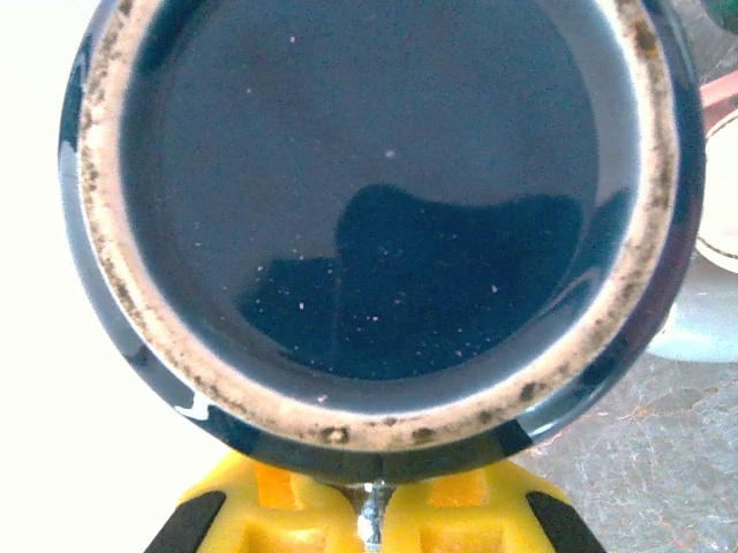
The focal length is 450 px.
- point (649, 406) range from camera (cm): 38.0
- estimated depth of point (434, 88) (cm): 6.1
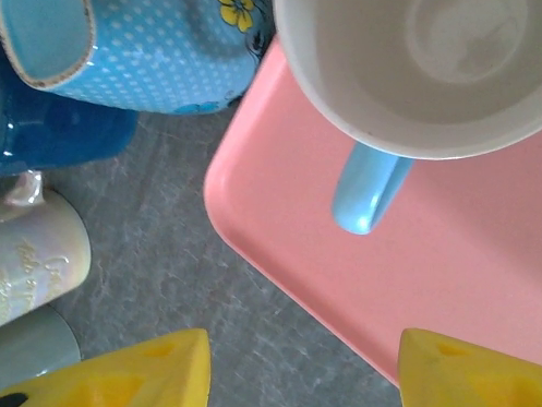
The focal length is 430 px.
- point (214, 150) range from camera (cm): 26.4
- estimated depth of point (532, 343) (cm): 20.1
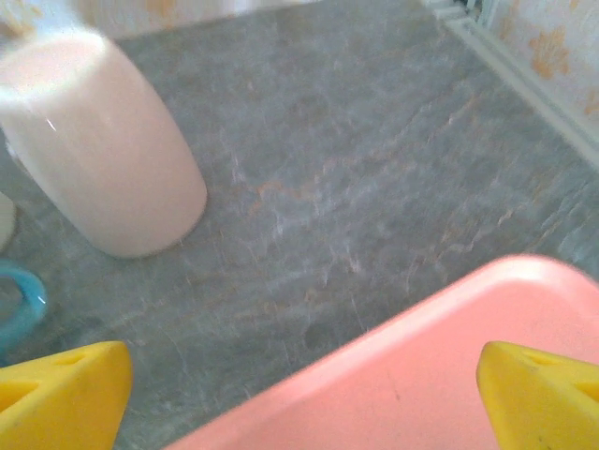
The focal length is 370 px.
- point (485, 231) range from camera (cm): 20.9
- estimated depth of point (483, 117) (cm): 26.6
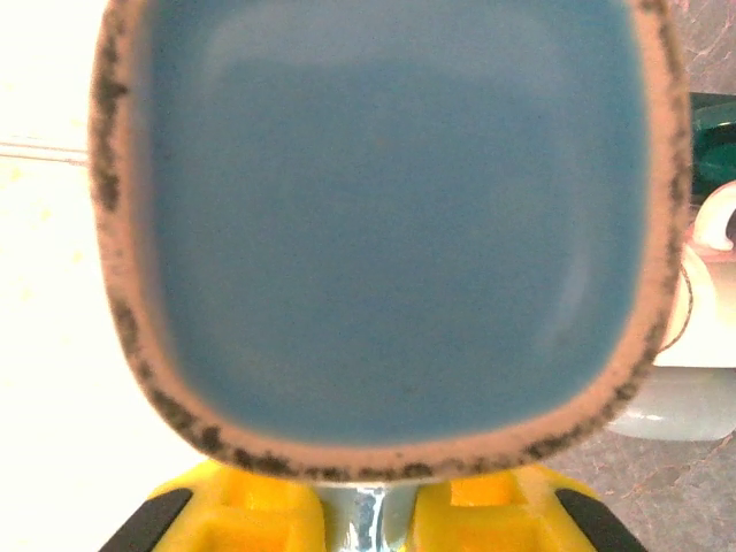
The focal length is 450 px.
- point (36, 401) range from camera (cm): 68.2
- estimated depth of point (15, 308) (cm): 70.2
